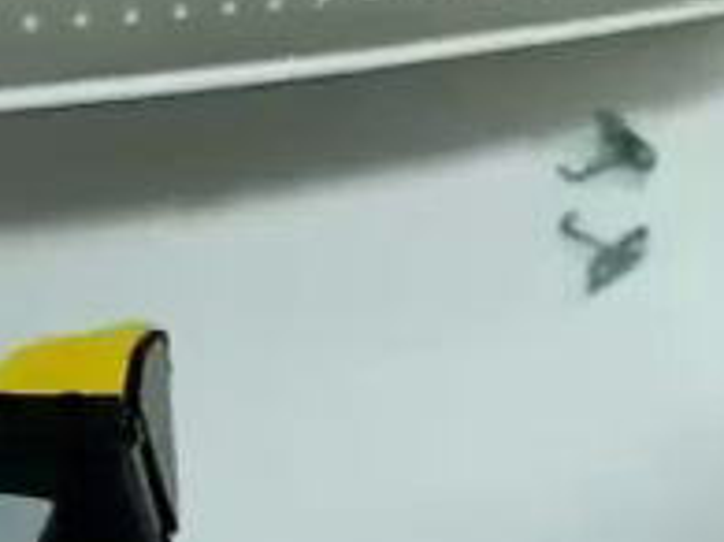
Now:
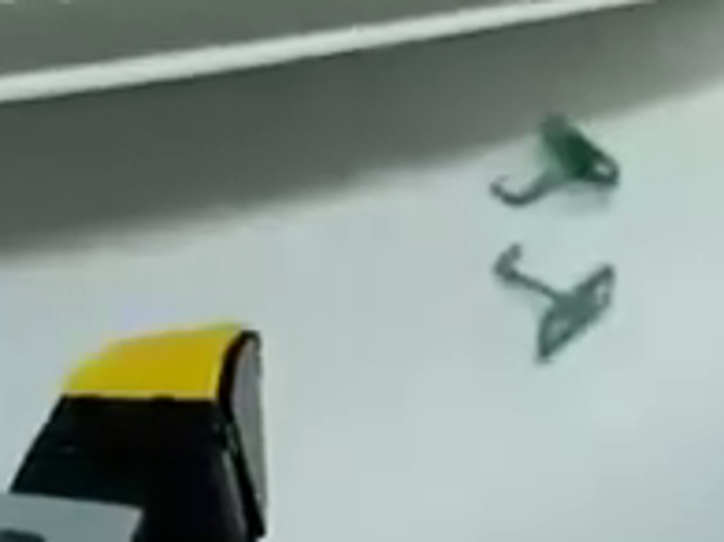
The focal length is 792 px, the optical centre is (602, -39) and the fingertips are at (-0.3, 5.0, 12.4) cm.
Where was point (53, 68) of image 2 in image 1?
[168, 72]
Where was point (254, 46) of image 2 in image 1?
[332, 57]
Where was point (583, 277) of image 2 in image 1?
[623, 246]
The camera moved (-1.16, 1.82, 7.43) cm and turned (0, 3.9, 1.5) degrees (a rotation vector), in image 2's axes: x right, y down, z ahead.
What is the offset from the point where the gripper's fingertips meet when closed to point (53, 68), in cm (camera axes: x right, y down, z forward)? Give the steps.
Match in image 1: (168, 72)
Lens distortion: too large to triangulate
Depth by eye: about 26.6 cm
Right of the camera: about -22.5 cm
Down from the camera: about 4.4 cm
Offset = (right, down, depth) - fingertips = (-22.5, 4.4, 26.6) - (-0.3, 5.0, 12.4) = (-22.2, -0.6, 14.2) cm
Between the fingers? no
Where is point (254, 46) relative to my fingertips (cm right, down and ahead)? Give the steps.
Match in image 1: (332, 57)
Lens distortion: too large to triangulate
Depth by eye: about 33.1 cm
Right of the camera: about -15.7 cm
Down from the camera: about 3.8 cm
Offset = (right, down, depth) - fingertips = (-15.7, 3.8, 33.1) - (-0.3, 5.0, 12.4) = (-15.4, -1.2, 20.7) cm
Between the fingers? no
